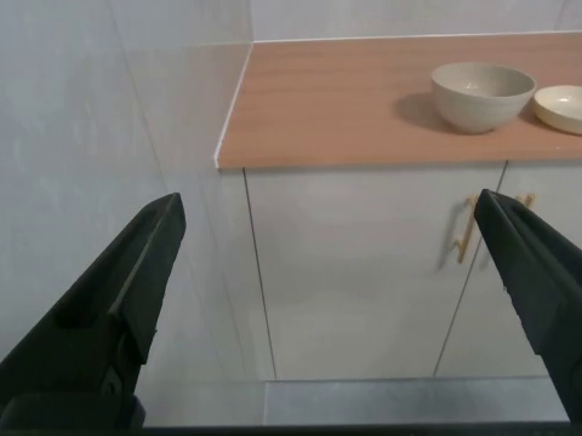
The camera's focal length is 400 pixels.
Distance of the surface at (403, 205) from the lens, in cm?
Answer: roughly 63.5 cm
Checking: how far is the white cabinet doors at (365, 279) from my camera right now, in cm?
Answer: roughly 75.2 cm
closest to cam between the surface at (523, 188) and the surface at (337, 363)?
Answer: the surface at (523, 188)
